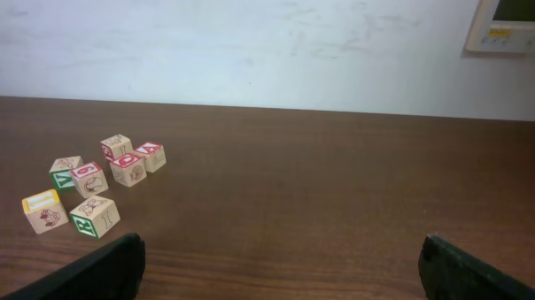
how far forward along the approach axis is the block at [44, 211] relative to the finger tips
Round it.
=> Approximately 18 cm
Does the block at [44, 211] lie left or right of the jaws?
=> Left
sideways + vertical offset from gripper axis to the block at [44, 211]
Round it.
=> 26 cm to the left and 12 cm down
